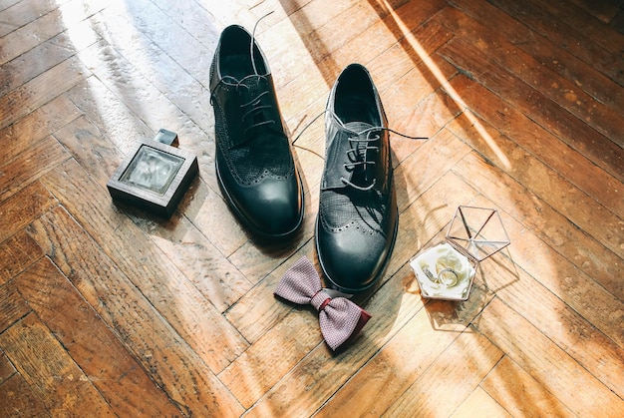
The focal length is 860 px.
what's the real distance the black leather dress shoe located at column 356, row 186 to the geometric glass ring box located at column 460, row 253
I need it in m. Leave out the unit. 0.148
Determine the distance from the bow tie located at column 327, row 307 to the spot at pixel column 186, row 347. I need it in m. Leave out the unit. 0.166
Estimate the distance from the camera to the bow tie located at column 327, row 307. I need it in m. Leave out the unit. 0.978
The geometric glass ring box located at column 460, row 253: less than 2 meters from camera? yes
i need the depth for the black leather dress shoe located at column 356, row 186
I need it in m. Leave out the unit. 1.010
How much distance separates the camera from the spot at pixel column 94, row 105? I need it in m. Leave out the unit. 1.122
